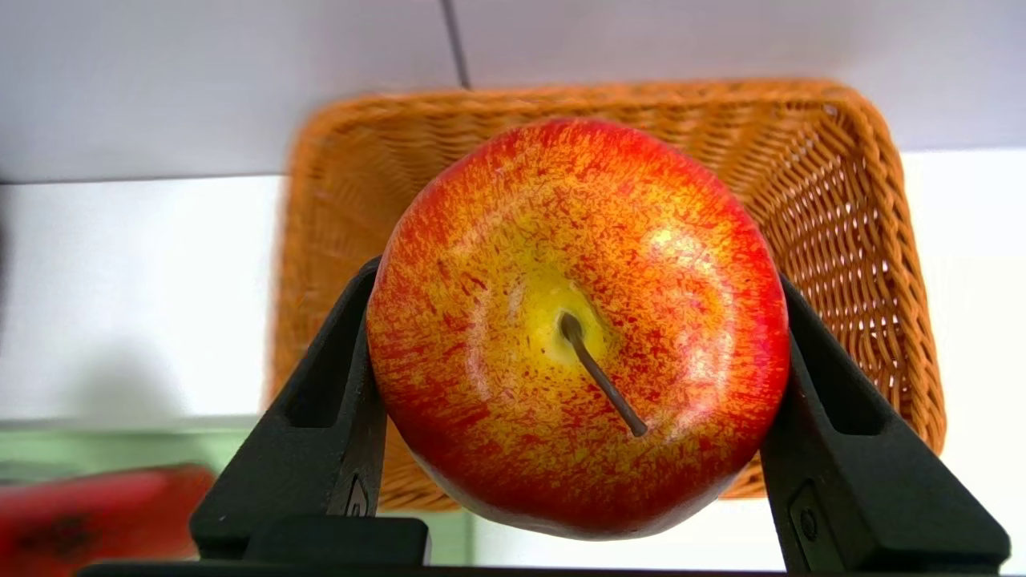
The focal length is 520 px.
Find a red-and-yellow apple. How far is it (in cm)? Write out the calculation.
Position in the image: (578, 328)
Edges: (411, 449), (750, 219)
Span in pixels = √((750 − 411)² + (449 − 219)²) = 410 px
Physical span ≈ 6.6 cm
Depth = focal length × physical span / span in pixels = 520 × 6.6 / 410 = 8.4 cm
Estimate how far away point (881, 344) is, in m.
0.236
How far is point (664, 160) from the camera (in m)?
0.082
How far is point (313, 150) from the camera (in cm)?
26.0
